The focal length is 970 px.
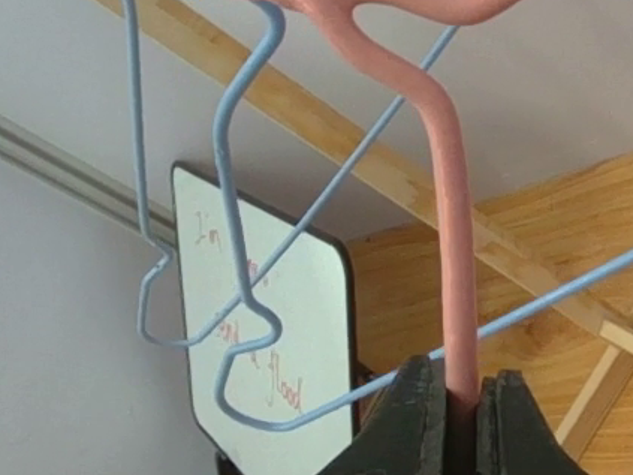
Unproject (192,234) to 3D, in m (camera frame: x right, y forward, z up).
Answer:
(-0.121, 1.022, 0.002)

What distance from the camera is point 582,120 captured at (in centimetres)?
77.8

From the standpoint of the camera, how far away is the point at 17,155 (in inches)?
42.79

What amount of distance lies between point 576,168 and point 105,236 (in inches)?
22.00

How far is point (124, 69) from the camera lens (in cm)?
92.2

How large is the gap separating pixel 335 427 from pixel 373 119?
0.28m

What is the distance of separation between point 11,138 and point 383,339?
0.45 metres

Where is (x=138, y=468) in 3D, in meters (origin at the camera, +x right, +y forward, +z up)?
(-0.192, 1.109, -0.257)

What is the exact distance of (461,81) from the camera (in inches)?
30.84

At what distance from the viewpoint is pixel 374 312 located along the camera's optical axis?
3.262ft

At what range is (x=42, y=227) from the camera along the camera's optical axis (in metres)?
1.10

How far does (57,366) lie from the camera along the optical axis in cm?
108.2

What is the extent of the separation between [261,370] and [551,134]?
334 mm

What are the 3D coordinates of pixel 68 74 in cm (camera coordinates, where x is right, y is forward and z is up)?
(-22.5, 95.4, 15.1)

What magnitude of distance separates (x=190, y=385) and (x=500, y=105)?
0.55 m

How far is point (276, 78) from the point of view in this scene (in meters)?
0.52

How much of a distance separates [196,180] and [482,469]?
89.6cm

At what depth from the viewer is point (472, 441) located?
0.11 m
